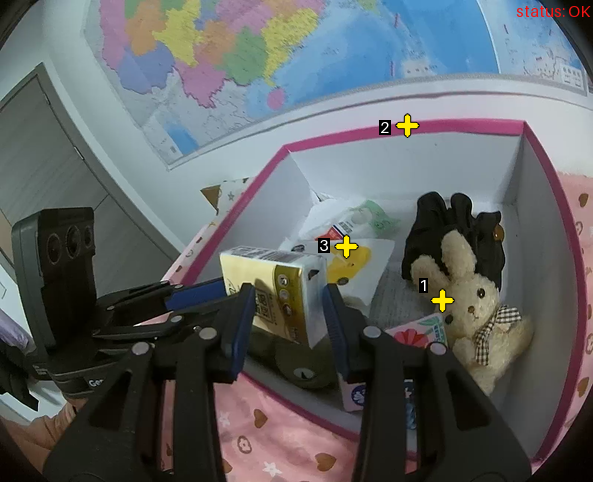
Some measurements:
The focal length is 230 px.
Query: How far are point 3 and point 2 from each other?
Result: Straight line: 0.136 m.
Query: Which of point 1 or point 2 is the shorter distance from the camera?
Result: Going with point 1.
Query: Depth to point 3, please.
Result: Maybe 0.225 m.
